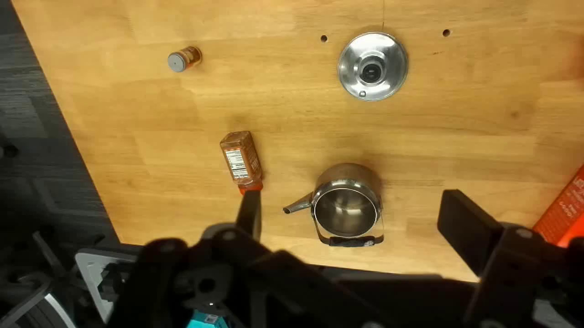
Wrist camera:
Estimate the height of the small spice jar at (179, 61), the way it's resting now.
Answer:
57 millimeters
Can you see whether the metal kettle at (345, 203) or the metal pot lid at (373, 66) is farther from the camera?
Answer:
the metal kettle
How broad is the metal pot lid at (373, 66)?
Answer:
92 millimeters
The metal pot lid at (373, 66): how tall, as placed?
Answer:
25 millimeters
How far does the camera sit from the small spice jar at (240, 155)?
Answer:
552 millimeters
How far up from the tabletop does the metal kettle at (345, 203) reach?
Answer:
79 millimeters
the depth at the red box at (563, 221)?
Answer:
479 millimeters
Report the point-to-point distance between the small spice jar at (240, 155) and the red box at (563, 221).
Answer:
488 millimeters
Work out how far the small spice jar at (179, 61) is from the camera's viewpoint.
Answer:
478 millimeters
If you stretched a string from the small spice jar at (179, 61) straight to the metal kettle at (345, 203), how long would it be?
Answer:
343 millimeters
